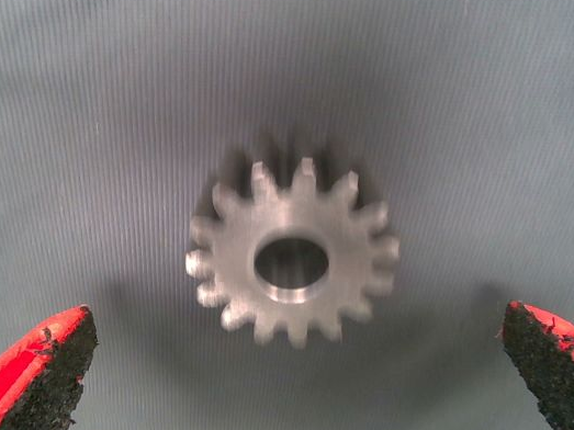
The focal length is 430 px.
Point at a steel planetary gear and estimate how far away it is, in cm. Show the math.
Pixel: (297, 212)
Endpoints: (193, 240), (394, 263)
Size in pixels = √((394 − 193)² + (263 − 240)²) = 202 px
Real size ≈ 3.9 cm
Depth = focal length × real size / size in pixels = 430 × 3.9 / 202 = 8.3 cm
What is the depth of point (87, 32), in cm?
8.4
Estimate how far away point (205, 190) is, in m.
0.101
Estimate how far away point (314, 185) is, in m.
0.073
